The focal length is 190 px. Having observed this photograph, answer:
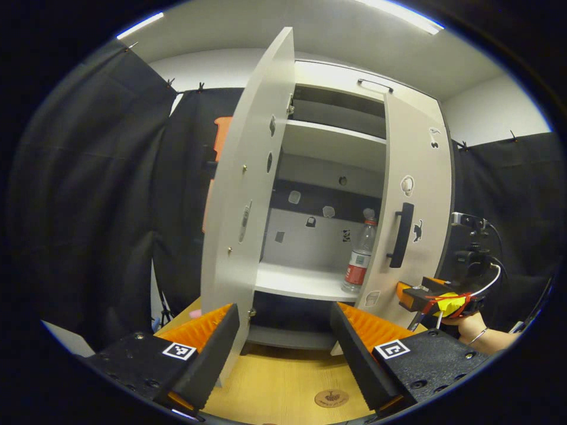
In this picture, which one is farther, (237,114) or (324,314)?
(324,314)

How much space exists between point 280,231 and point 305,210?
12.7cm

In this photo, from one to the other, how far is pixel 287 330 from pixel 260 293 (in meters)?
0.165

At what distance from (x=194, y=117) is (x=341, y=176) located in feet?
2.876

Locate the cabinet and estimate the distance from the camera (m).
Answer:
(338,141), 0.485 m

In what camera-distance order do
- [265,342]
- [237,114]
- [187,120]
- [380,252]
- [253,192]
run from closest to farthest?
[237,114]
[253,192]
[380,252]
[265,342]
[187,120]

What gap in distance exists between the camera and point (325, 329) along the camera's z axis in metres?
0.490

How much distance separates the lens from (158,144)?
2.485 feet

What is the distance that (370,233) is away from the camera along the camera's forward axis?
1.379 feet

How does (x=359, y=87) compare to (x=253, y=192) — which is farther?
(x=359, y=87)

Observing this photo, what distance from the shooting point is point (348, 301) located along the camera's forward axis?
0.430 m

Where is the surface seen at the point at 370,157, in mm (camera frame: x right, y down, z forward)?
(280, -202, 544)

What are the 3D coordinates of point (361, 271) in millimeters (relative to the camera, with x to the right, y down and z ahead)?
(189, 162, 411)

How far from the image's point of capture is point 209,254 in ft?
0.485

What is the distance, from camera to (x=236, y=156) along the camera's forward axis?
0.504 feet

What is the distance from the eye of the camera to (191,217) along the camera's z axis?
83.9cm

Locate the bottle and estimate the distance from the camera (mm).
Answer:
[359, 264], 413 mm

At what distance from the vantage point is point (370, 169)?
2.146ft

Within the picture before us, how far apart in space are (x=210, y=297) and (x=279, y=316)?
1.616ft
